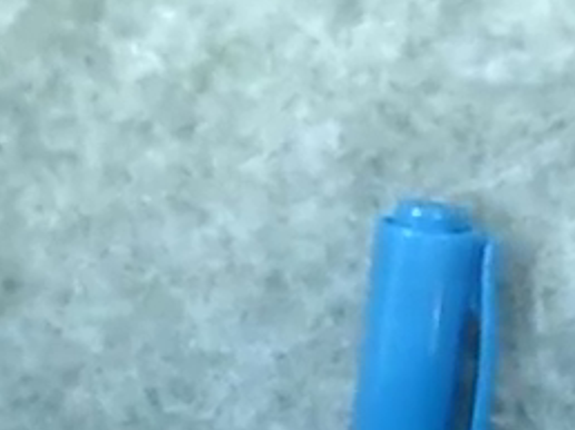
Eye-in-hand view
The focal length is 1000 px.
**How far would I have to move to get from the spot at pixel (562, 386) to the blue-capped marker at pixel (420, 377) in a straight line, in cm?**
1.9 centimetres

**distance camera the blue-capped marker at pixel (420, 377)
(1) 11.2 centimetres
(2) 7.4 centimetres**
(1)

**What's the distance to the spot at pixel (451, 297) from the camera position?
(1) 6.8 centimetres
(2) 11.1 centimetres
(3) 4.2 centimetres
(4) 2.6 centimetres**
(2)

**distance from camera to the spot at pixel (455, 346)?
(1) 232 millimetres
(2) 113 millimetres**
(2)

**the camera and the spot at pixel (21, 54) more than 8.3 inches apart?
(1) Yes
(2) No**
(2)

